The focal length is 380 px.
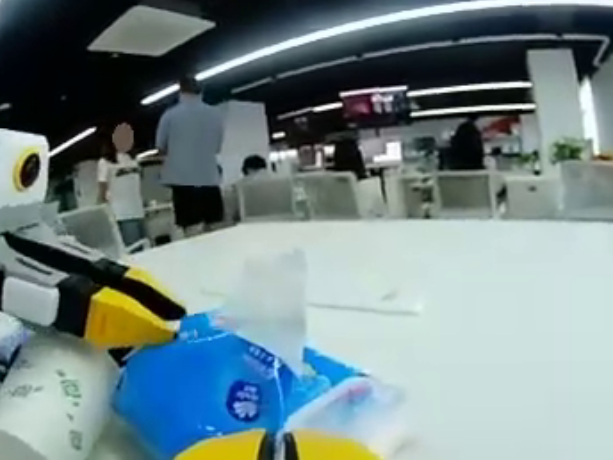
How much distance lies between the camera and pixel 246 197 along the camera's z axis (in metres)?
3.24

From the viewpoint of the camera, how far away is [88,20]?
289.2 centimetres

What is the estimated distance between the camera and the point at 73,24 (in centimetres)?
284.4

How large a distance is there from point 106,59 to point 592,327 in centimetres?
492.9

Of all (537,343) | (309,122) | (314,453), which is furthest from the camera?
(309,122)

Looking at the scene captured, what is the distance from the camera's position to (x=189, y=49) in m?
4.18

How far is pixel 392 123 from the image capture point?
368.0cm

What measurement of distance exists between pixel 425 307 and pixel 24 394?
351mm

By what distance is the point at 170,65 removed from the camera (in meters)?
4.45

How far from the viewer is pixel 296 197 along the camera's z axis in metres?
3.19

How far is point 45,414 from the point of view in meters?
0.13

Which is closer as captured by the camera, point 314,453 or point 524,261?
point 314,453

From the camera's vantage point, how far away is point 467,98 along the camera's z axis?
16.679ft

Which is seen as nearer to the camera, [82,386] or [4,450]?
[4,450]

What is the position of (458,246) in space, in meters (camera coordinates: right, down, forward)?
(0.266, 0.025, 0.623)

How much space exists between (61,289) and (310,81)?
5.61m

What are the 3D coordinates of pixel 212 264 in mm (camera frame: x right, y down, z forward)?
(-169, 62, 672)

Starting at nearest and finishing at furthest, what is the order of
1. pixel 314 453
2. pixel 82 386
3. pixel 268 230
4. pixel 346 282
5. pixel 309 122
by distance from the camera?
pixel 314 453 → pixel 82 386 → pixel 346 282 → pixel 268 230 → pixel 309 122

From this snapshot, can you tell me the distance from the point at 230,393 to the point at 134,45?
14.730 feet

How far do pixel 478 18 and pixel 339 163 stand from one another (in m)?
3.14

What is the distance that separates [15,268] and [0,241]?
0.03 m

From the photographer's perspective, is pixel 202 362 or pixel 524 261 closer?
pixel 202 362

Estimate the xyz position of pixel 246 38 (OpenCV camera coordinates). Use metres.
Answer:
(-0.681, -2.388, 4.221)
